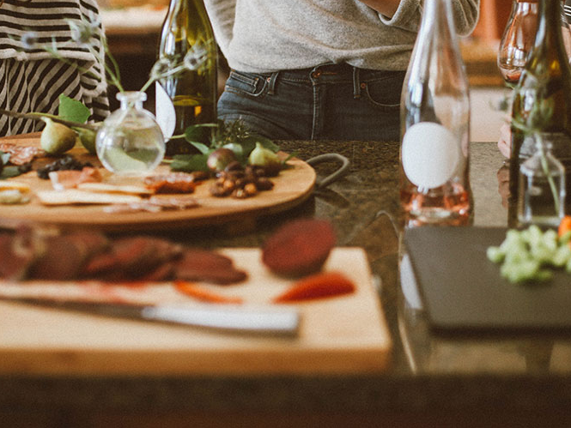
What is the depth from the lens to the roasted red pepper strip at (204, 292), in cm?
71.1
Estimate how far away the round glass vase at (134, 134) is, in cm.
105.4
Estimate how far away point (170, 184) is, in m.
1.03
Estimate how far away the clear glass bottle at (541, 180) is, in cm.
90.8
